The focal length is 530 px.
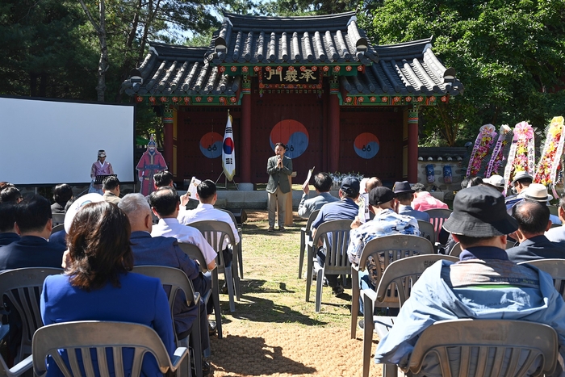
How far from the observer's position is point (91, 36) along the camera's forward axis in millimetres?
17953

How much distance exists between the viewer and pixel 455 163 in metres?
14.2

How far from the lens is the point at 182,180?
13.7 m

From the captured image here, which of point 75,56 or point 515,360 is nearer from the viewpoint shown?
point 515,360

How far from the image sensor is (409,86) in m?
12.1

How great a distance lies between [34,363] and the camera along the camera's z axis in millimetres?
2018

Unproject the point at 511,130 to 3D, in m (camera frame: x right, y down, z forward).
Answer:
(5.66, -1.44, 13.02)

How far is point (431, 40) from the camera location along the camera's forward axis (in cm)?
1431

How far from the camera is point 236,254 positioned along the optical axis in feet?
17.7

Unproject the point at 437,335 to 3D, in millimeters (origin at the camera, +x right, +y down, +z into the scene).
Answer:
(571, 542, 1944)

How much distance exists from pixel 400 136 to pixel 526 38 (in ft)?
15.2

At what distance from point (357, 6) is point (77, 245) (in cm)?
2038

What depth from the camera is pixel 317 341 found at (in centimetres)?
398

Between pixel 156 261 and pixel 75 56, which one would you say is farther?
pixel 75 56

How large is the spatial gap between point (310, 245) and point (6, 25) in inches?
571

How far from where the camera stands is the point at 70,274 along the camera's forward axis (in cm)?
200

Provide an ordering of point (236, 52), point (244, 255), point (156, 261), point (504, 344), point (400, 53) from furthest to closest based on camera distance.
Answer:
1. point (400, 53)
2. point (236, 52)
3. point (244, 255)
4. point (156, 261)
5. point (504, 344)

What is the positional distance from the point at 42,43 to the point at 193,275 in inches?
602

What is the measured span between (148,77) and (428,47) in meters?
7.05

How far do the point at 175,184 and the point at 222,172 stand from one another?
1.23 meters

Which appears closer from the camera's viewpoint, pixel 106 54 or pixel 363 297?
pixel 363 297

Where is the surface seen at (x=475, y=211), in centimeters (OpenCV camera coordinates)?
(77, 9, 210)

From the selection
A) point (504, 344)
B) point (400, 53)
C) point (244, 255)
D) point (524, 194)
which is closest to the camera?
point (504, 344)
